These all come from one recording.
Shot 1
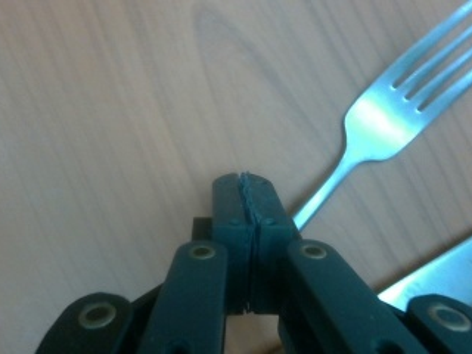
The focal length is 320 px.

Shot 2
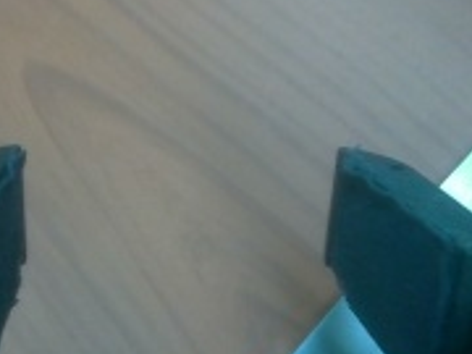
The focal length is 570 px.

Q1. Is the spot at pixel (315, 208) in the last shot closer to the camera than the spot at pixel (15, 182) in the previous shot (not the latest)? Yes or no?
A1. No.

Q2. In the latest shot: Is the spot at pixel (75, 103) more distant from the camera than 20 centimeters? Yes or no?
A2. No.

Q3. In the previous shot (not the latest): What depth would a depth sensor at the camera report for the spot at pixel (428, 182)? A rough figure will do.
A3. 12 centimeters.

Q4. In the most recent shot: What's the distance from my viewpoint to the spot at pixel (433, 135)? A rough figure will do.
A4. 16 centimeters.

